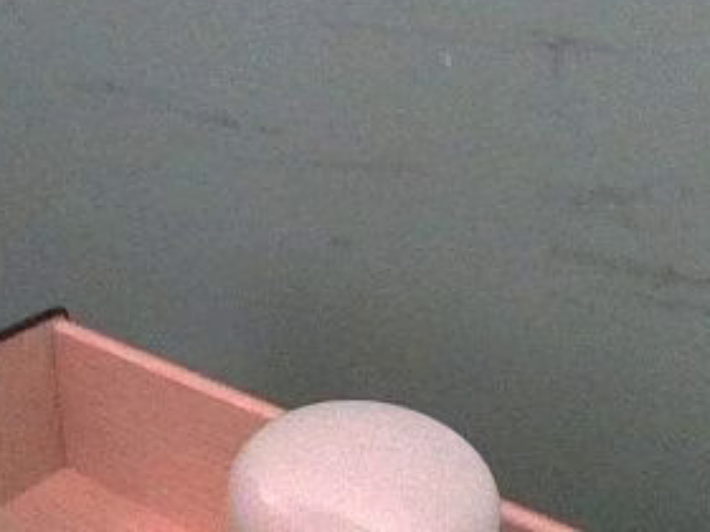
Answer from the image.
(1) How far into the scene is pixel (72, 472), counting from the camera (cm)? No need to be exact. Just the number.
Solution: 32
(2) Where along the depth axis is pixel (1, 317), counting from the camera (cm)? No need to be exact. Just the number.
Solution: 47
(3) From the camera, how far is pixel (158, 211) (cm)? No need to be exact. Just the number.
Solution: 39
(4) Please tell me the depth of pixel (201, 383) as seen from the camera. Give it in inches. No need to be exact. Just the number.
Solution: 11
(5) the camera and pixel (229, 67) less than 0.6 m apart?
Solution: yes
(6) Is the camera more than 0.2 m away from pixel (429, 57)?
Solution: yes
